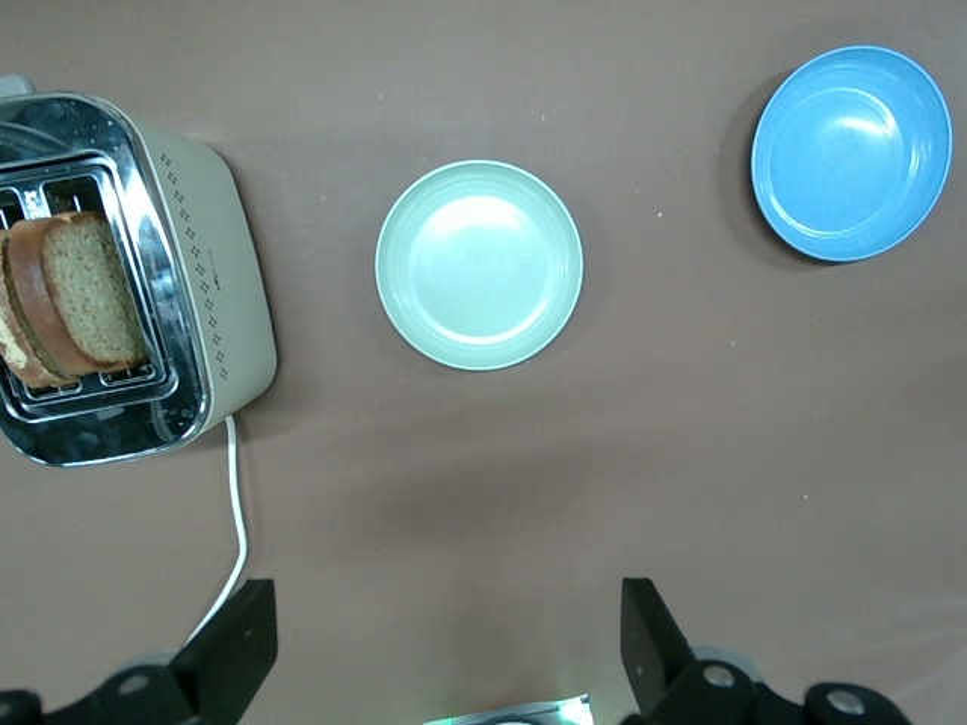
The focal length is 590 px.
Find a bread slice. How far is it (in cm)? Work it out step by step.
Position in the image: (71, 287)
Edges: (49, 218), (98, 370)
Span in the image = √((98 - 49)² + (370 - 218)²) = 160 px
Real span ≈ 10.0 cm
Depth = focal length · real span / span in the image = 590 · 10.0 / 160 = 36.9 cm
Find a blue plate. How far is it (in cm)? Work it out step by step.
Position in the image: (854, 135)
Edges: (851, 47), (851, 260)
Span in the image = 260 - 47 = 213 px
Real span ≈ 19.8 cm
Depth = focal length · real span / span in the image = 590 · 19.8 / 213 = 54.8 cm
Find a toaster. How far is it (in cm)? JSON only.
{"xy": [79, 154], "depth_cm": 37.9}
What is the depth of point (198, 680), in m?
0.113
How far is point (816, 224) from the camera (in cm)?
58.4
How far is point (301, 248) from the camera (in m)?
0.572
